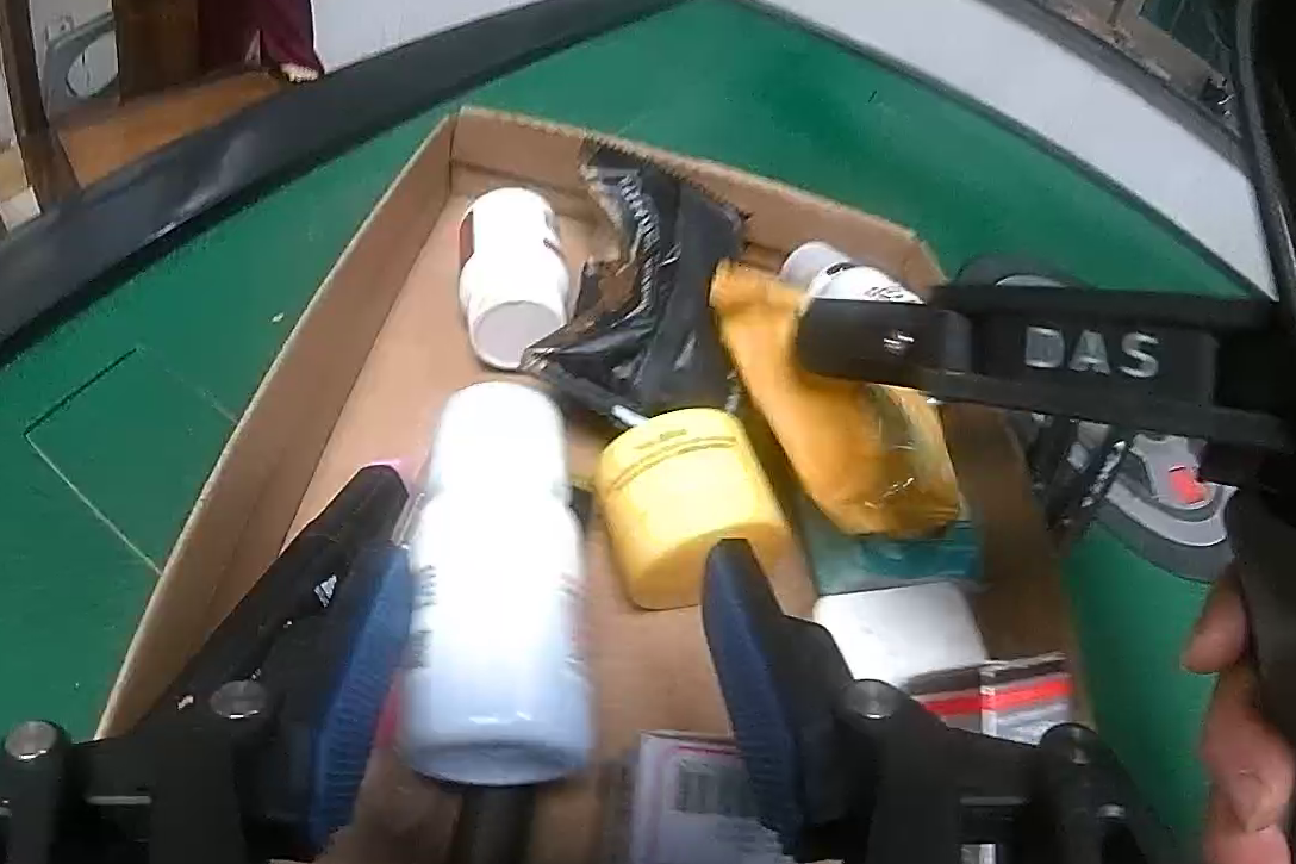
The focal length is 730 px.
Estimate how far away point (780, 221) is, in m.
0.27
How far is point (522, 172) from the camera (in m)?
0.28
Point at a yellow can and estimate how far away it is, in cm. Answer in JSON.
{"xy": [680, 483], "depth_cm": 15.2}
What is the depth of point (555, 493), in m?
0.14
